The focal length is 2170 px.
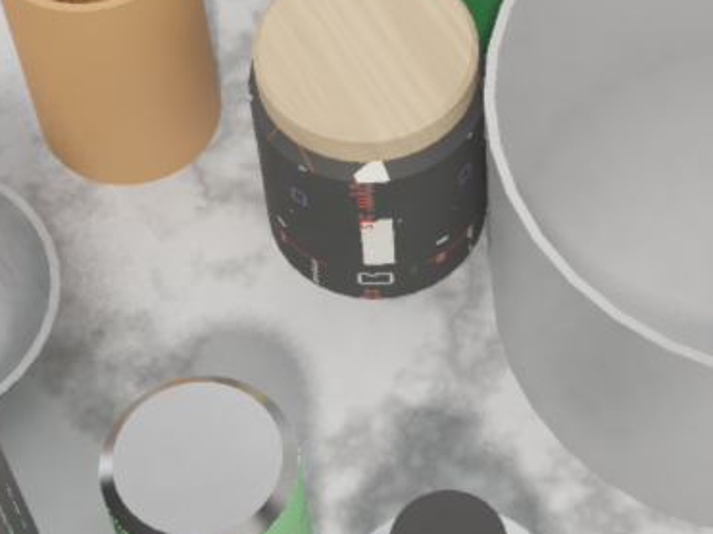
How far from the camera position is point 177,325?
0.750 meters

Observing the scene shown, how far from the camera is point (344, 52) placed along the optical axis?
2.231 feet

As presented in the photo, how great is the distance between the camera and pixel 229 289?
0.756 m

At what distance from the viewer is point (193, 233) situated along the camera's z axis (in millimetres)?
768

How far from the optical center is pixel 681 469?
671mm

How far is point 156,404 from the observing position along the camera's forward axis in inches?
23.03

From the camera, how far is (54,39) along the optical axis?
707 mm

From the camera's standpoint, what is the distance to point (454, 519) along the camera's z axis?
54.0 centimetres

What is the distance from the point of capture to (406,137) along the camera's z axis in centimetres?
66.7
